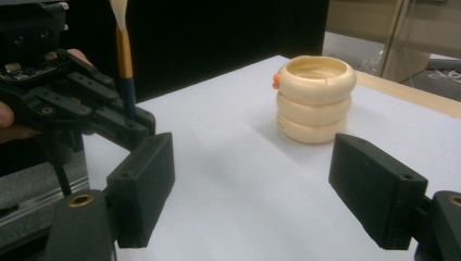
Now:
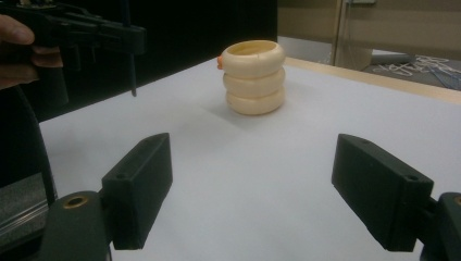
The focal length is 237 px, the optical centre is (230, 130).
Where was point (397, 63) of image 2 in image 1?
[458, 70]
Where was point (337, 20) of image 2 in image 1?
[396, 18]
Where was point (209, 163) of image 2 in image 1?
[255, 201]
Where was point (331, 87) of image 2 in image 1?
[400, 116]
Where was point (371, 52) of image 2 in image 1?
[429, 56]
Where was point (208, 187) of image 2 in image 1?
[254, 235]
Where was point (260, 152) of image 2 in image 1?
[315, 196]
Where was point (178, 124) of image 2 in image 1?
[221, 142]
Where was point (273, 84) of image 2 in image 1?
[336, 113]
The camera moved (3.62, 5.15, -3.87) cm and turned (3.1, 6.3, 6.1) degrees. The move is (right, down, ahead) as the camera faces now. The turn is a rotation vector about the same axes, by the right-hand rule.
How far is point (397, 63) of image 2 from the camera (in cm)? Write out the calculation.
Same point in image 1: (458, 70)
Lens distortion: small
Corrected for the turn = (458, 70) rotated by (-3.1, -6.3, -6.1) degrees = (404, 68)
Shift in x = 404 - 397 = 7 px, too small to triangulate
Depth ≈ 199.0 cm
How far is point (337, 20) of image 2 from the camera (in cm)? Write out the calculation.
Same point in image 1: (396, 18)
Lens distortion: small
Corrected for the turn = (396, 18) rotated by (-3.1, -6.3, -6.1) degrees = (346, 26)
Shift in x = 346 - 337 = 9 px, too small to triangulate
Depth ≈ 149.6 cm
